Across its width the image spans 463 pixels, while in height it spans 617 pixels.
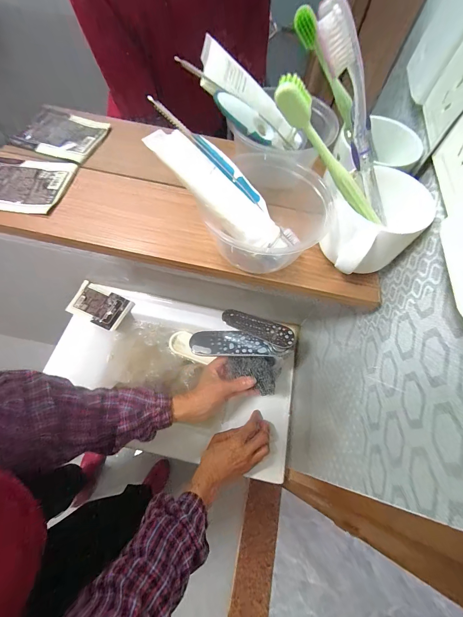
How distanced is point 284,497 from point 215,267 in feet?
4.092

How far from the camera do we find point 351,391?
296mm

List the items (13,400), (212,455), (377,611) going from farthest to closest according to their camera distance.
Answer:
1. (377,611)
2. (212,455)
3. (13,400)

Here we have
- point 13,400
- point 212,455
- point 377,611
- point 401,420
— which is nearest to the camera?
point 401,420

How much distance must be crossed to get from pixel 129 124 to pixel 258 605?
55.38 inches

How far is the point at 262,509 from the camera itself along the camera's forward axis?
3.407 ft

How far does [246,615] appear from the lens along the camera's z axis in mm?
881

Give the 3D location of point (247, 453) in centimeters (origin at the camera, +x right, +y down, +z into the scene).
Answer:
(2.7, 24.7, 43.8)

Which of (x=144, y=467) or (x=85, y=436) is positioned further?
(x=144, y=467)

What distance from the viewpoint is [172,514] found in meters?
0.352

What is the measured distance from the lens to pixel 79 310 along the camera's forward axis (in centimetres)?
56.6

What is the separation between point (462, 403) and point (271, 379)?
11.65 inches

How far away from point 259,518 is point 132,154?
126.2 cm

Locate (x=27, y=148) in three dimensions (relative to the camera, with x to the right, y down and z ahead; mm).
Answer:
(-244, -191, 309)

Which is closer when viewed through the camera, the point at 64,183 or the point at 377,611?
the point at 64,183

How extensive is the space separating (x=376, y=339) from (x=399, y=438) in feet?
0.313

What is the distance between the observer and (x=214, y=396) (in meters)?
0.404

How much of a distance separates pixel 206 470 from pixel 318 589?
966mm

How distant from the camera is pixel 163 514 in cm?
35.1

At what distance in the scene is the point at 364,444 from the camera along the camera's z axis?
251 mm

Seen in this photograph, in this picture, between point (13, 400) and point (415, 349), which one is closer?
point (415, 349)

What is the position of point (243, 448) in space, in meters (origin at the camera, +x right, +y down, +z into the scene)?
(0.020, 0.237, 0.437)

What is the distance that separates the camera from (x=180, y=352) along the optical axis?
586 millimetres
